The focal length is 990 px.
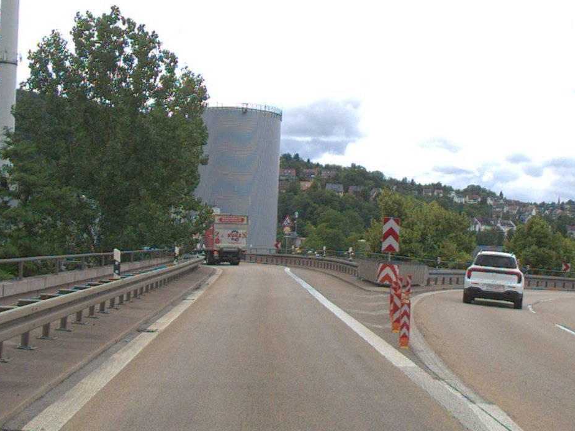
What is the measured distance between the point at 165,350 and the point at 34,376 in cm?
367

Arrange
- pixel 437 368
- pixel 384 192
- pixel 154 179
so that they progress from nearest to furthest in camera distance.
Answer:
pixel 437 368 → pixel 154 179 → pixel 384 192

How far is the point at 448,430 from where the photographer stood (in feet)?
27.2

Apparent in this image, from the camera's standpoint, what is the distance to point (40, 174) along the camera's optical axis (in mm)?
43824

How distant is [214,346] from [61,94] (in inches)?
1281

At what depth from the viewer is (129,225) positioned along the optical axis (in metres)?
43.4

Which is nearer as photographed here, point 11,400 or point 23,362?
point 11,400

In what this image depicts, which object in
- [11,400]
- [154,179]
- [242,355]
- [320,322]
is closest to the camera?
[11,400]

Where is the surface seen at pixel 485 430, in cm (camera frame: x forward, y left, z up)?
(835, -167, -173)

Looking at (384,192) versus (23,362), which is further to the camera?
(384,192)

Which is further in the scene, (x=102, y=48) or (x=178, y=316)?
(x=102, y=48)

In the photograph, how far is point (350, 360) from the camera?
13.3 m

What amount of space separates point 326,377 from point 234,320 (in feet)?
27.6

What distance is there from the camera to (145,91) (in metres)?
45.0

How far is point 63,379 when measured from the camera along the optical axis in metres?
10.5

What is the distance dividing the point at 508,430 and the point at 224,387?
3307mm

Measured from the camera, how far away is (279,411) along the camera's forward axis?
8.97m

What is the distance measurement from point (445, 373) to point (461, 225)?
52508mm

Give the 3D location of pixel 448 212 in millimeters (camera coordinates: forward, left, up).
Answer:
(63498, -10284, 181)

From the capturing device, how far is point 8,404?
8683 mm

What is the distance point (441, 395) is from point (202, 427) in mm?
3086

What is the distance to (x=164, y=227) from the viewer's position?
150 ft

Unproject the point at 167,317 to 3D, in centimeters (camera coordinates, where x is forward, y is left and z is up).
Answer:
(2022, 247, -199)
